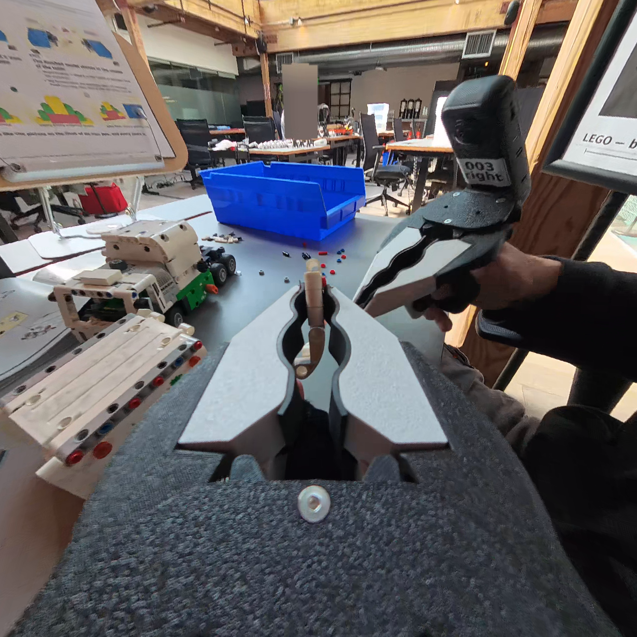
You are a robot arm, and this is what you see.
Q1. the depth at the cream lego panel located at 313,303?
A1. 121 mm

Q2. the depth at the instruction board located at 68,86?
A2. 417 mm

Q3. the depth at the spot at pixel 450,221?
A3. 226 mm

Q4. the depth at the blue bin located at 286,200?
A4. 491 mm

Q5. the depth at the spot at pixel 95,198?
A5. 3254 mm

